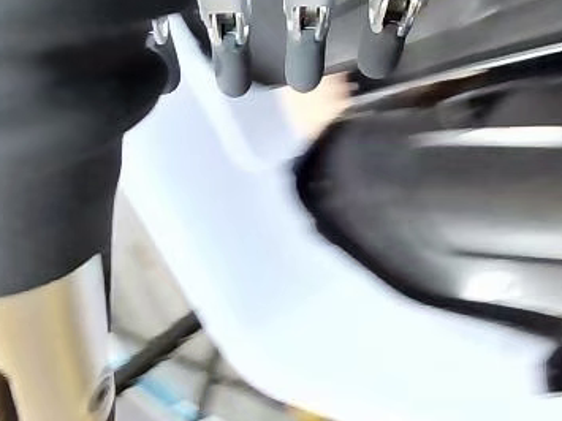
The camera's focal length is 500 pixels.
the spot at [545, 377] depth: 237 millimetres
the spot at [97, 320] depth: 79 millimetres
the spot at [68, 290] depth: 70 millimetres
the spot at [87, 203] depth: 65 millimetres
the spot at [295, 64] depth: 164 millimetres
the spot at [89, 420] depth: 85 millimetres
